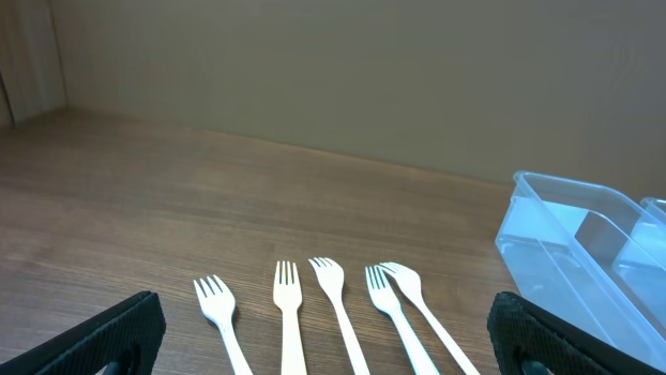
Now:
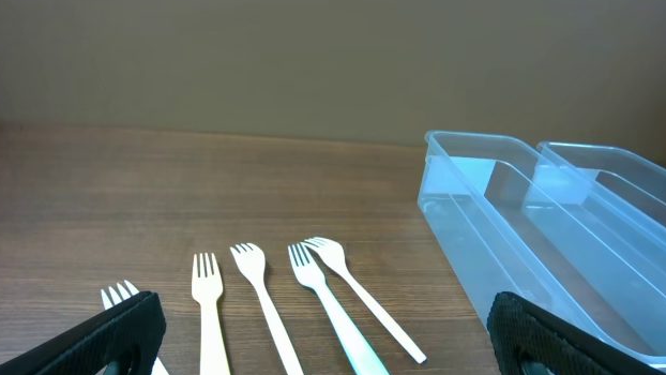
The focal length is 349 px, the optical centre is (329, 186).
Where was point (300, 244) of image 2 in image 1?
[377, 267]
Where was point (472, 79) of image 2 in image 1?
[564, 122]
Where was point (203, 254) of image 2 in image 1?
[286, 262]
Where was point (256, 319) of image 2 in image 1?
[332, 335]
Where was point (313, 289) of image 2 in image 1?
[388, 315]
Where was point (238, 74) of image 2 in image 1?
[326, 93]
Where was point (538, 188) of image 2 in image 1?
[638, 246]
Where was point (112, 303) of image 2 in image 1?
[203, 295]
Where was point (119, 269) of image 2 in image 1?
[209, 263]
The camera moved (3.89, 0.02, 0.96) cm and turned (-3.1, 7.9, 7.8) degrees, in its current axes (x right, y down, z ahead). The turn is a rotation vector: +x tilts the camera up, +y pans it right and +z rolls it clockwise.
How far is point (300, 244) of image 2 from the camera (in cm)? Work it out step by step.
Match in image 1: (377, 267)
Lens distortion: small
With the camera's turn undone = (377, 267) rotated by (3.1, -7.9, -7.8) degrees = (337, 243)
Parallax in x = 337 − 300 = 37 px
Pixels from centre = 337 − 329 = 8 px
Depth = (focal length × move right − pixels from centre × move ahead) ÷ parallax = (349 × 3.89 − 8 × 0.96) ÷ 37 = (1357.61 − 7.68) ÷ 37 = 1349.93 ÷ 37 = 36.5 cm
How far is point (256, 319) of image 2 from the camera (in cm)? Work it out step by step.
Match in image 1: (332, 335)
Lens distortion: small
With the camera's turn undone = (332, 335) rotated by (3.1, -7.9, -7.8) degrees = (303, 315)
Parallax in x = 303 − 256 = 47 px
Pixels from centre = 303 − 329 = -26 px
Depth = (focal length × move right − pixels from centre × move ahead) ÷ parallax = (349 × 3.89 − (-26) × 0.96) ÷ 47 = (1357.61 − (-24.96)) ÷ 47 = 1382.57 ÷ 47 = 29.4 cm
